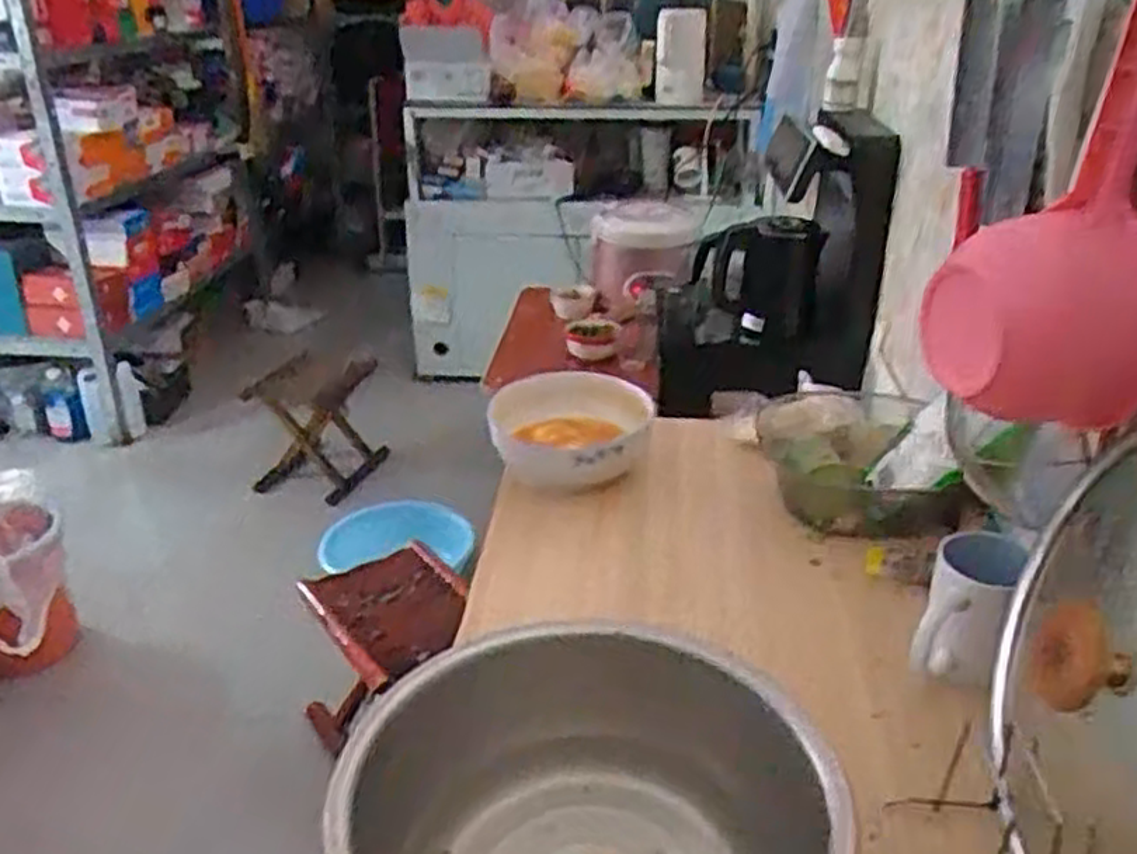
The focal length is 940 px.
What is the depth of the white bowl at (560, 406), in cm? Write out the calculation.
Opposite edges: (485, 418), (655, 418)
Physical span ≈ 19.2 cm
Apparent span = 655 − 485 = 170 px
Distance from the camera = focal length × physical span ÷ apparent span = 940 × 19.2 ÷ 170 = 106.2 cm
